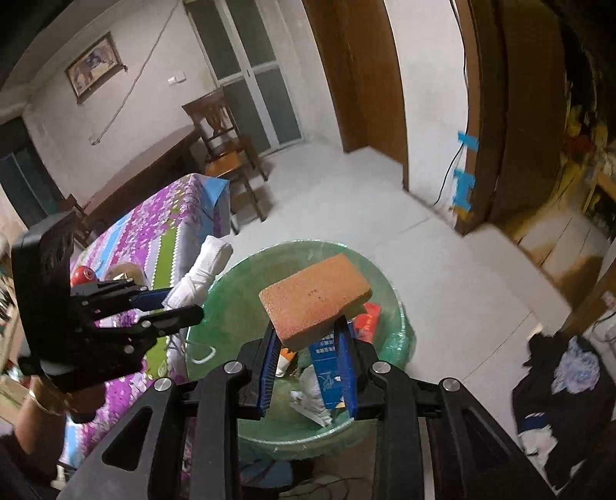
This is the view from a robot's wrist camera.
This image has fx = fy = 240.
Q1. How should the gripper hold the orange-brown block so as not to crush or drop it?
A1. Gently but securely, by its sides.

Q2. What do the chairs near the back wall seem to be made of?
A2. They seem to be made of wood.

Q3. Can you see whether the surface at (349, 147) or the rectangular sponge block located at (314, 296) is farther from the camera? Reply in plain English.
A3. I think the surface at (349, 147).

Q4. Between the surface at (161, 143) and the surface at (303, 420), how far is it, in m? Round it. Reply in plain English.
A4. The distance is about 2.1 m.

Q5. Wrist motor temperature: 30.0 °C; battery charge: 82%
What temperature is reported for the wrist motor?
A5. The wrist motor temperature is 30.0 °C.

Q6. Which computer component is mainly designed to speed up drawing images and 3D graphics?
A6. The graphics processing unit, or GPU, is mainly designed for that.

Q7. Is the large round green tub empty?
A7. No, there are several things inside it.

